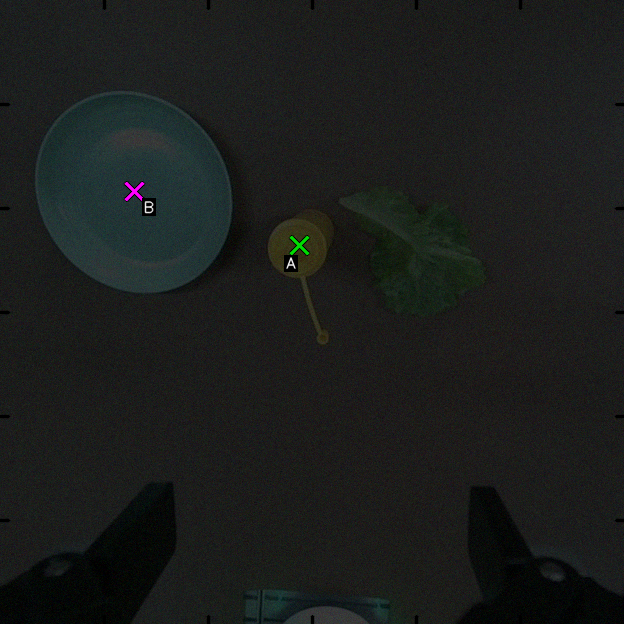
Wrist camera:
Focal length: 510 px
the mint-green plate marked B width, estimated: 20 centimeters
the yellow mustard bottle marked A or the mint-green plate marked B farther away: the mint-green plate
